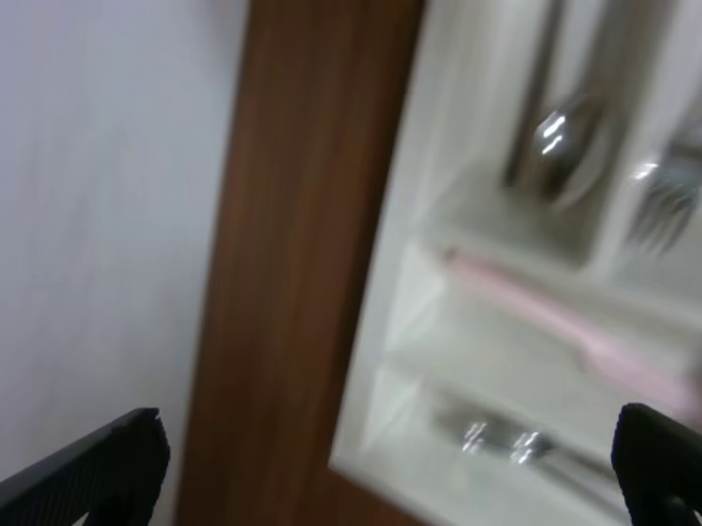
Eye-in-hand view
In camera coordinates, pixel (108, 113) has a depth of 33.7 cm.
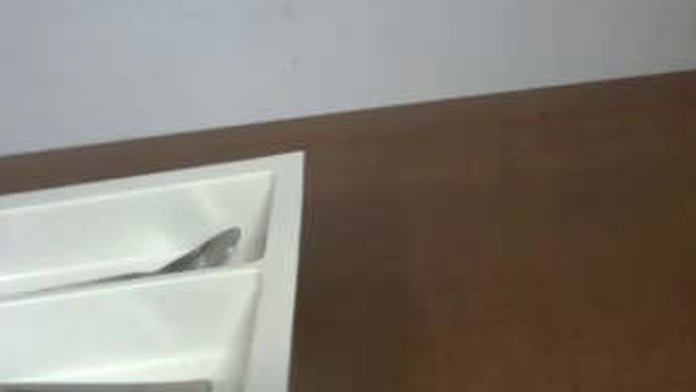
In camera coordinates, pixel (250, 216) has a depth of 44.3 cm.
